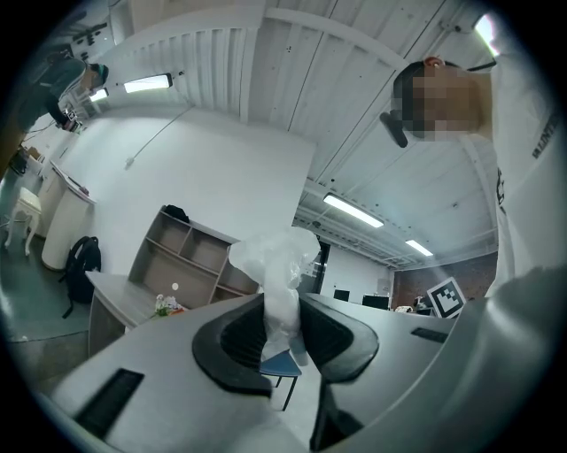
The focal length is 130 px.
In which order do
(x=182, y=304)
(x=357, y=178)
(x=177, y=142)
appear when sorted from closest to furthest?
(x=182, y=304)
(x=177, y=142)
(x=357, y=178)

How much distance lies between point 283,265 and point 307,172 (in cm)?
147.3

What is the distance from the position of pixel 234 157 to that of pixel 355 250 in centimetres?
420.4

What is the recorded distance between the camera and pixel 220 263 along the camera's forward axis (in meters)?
0.896

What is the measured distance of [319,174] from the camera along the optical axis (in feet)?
7.100

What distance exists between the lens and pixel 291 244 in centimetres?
11.5

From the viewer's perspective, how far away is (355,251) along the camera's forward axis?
13.206 feet

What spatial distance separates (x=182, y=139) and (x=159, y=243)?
127.3 cm

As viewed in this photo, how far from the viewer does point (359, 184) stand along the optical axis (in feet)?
6.651

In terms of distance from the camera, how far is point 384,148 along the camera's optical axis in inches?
52.29

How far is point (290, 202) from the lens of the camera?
47.66 inches

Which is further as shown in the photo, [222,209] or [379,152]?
[379,152]

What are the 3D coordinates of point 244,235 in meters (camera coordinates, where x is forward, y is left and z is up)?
(1.011, 0.296, -0.073)

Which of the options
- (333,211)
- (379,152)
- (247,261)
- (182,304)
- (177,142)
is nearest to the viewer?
(247,261)

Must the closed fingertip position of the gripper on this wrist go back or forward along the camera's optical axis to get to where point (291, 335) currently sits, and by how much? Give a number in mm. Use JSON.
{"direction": "back", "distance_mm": 26}

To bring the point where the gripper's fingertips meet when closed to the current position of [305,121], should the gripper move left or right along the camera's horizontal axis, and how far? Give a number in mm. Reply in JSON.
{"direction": "right", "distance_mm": 273}

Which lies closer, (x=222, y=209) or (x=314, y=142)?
(x=222, y=209)

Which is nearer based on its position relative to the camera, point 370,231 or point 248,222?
point 248,222

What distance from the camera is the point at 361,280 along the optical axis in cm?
392.0

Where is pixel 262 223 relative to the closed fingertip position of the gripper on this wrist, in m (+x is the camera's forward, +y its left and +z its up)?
(0.969, 0.175, 0.078)

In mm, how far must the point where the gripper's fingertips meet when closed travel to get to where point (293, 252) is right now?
31

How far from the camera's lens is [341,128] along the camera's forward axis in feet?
4.441

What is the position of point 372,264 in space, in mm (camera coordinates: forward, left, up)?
(4202, -3239, -1403)

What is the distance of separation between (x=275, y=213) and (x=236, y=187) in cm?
42.2

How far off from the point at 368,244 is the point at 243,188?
3969mm

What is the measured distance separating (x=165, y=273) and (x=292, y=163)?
1570 millimetres

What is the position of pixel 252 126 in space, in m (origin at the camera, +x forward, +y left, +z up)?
(1.492, 0.398, 1.330)
